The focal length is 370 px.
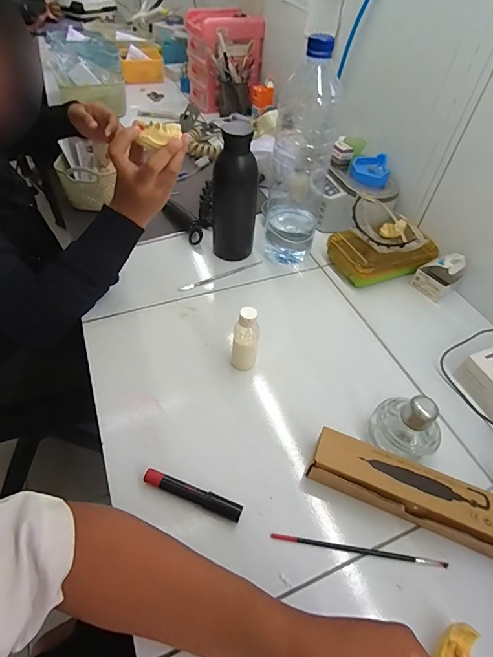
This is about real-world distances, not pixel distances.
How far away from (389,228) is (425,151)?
140mm

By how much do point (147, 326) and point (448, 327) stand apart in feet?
1.57

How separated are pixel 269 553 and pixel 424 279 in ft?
1.55

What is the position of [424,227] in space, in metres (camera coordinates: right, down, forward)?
(0.315, -0.179, 0.651)

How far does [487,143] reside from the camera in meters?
0.53

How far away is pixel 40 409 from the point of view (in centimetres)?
91.4

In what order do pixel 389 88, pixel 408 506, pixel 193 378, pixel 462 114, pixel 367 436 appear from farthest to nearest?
pixel 389 88 → pixel 462 114 → pixel 193 378 → pixel 367 436 → pixel 408 506

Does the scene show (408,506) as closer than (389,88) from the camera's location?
Yes

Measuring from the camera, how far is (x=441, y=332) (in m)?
0.60

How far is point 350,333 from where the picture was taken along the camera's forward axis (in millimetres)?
571

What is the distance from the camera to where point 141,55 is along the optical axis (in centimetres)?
116.9

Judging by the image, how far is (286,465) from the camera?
416 mm

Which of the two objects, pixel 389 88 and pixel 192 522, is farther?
pixel 389 88

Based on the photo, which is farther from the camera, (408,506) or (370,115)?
(370,115)

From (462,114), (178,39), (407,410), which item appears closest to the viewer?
(407,410)

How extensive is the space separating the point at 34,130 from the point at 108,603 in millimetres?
1024

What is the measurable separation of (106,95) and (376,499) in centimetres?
107.7

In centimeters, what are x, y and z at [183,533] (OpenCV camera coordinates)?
(-6.4, 20.8, 37.2)

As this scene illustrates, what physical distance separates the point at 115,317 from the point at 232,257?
22.5 centimetres

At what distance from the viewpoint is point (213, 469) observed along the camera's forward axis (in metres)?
0.41

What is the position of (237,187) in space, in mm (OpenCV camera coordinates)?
(-14, -214, 560)

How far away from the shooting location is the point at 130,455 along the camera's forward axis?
0.41 metres

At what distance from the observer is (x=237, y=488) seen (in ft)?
1.31
